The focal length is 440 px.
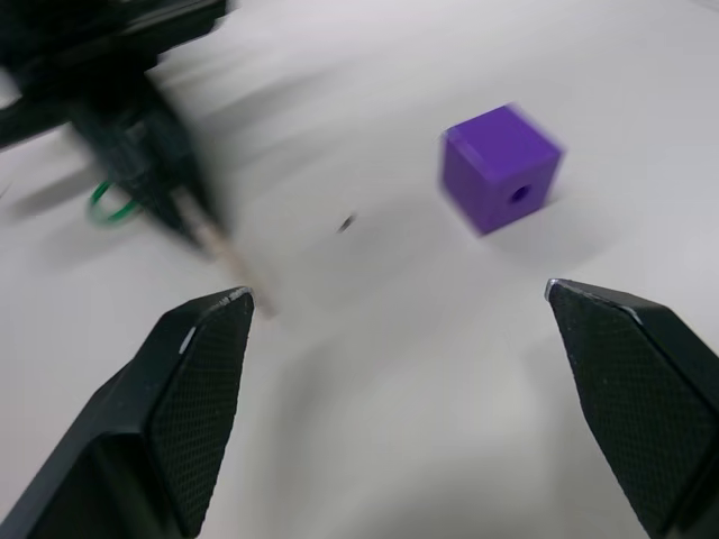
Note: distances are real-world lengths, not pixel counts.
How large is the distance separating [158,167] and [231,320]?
3.51 inches

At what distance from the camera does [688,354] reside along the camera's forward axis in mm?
64

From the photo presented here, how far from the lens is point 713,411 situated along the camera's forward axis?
5.7 centimetres

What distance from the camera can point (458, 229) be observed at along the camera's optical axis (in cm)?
16.8

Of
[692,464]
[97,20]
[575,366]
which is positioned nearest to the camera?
[692,464]

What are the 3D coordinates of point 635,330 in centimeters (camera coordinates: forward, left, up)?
(7.1, -4.5, -1.1)

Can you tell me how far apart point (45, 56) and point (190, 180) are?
55 mm

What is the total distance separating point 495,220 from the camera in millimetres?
159

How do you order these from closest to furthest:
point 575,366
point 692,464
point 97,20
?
1. point 692,464
2. point 575,366
3. point 97,20

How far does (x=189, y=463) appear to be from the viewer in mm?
65

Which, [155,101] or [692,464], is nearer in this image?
[692,464]

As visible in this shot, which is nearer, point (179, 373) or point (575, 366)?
point (179, 373)

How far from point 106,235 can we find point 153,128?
0.187ft

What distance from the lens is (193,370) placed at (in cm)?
6.8

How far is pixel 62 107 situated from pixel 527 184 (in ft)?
0.539

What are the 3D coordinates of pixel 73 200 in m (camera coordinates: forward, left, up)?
(0.197, 0.129, 0.029)

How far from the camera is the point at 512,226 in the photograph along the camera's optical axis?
0.551 feet

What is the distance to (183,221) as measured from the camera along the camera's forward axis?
0.508 feet

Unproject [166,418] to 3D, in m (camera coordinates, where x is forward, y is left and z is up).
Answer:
(0.060, 0.026, -0.021)

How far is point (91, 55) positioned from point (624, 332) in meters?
0.167

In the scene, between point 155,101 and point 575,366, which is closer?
point 575,366

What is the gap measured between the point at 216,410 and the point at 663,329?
76mm

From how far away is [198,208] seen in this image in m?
0.156
